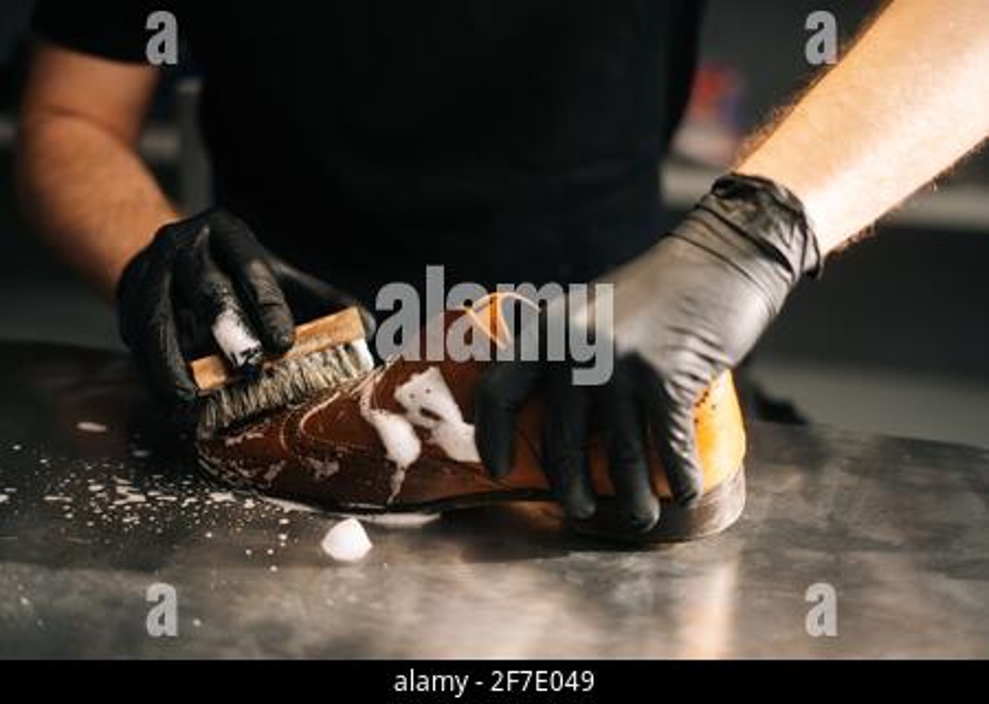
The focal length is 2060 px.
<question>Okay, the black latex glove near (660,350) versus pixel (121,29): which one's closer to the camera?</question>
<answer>The black latex glove near (660,350) is in front.</answer>
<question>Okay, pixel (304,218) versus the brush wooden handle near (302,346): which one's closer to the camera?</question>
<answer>The brush wooden handle near (302,346) is in front.</answer>
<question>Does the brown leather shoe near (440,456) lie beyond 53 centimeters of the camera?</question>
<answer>yes</answer>
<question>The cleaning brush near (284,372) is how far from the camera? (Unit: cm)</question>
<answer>114.1 centimeters from the camera.</answer>
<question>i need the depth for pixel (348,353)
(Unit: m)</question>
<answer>Maybe 1.160 meters.</answer>
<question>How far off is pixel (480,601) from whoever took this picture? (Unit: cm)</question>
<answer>100.1 centimeters, roughly.</answer>
